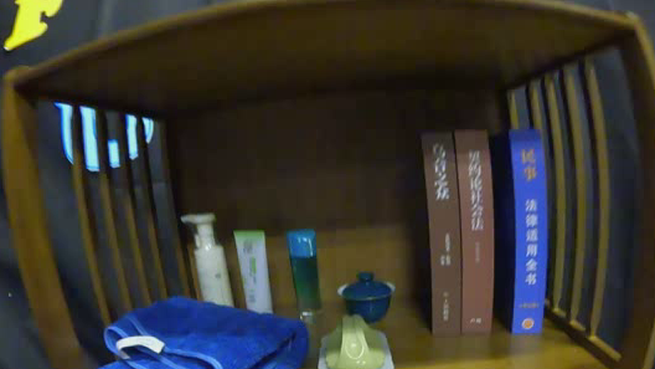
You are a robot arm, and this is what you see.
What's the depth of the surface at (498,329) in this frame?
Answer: The camera is 0.428 m from the surface at (498,329).
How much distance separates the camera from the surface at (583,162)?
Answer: Estimated at 0.386 m.
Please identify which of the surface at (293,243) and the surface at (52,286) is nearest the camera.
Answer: The surface at (52,286) is closer.
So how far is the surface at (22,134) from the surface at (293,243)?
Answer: Approximately 0.364 m.
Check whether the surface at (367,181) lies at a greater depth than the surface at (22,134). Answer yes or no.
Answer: yes
